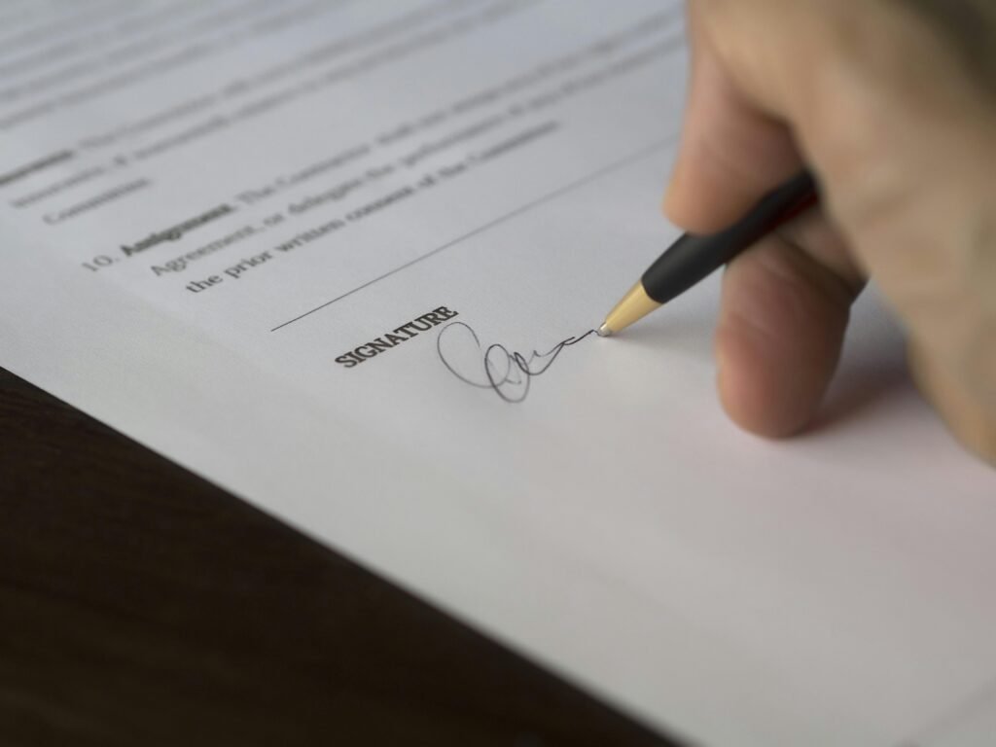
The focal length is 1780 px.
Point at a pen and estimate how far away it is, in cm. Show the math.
Position in the image: (708, 253)
Edges: (598, 329), (814, 183)
Size in pixels = √((814 − 598)² + (329 − 183)²) = 261 px
Actual size ≈ 4.5 cm
Distance from the camera = focal length × actual size / size in pixels = 1780 × 4.5 / 261 = 30.7 cm
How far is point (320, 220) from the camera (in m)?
0.359
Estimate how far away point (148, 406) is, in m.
0.303
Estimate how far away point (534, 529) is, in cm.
28.1
